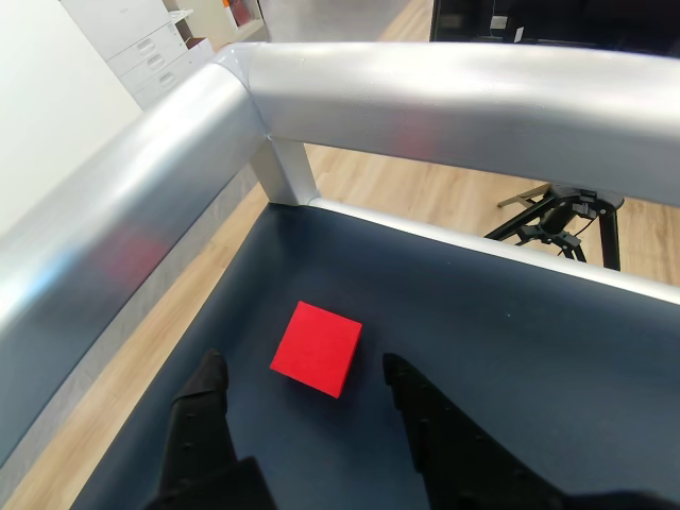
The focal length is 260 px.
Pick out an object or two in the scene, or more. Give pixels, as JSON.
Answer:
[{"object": "red cube", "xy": [317, 347]}, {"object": "silver metal rail", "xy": [426, 97]}]

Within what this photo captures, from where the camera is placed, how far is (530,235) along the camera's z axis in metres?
0.46
